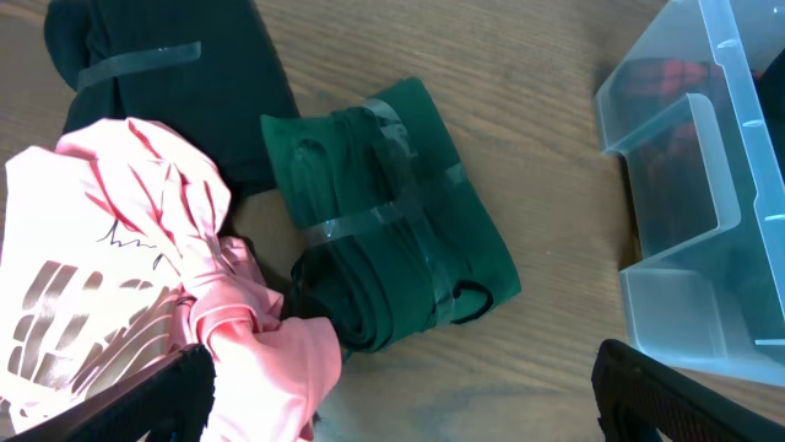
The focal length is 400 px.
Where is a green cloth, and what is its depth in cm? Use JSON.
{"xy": [377, 275], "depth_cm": 23.3}
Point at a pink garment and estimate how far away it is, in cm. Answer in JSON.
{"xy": [126, 284], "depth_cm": 22.2}
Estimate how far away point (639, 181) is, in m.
0.31
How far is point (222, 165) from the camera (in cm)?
25.7
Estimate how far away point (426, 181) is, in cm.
26.6
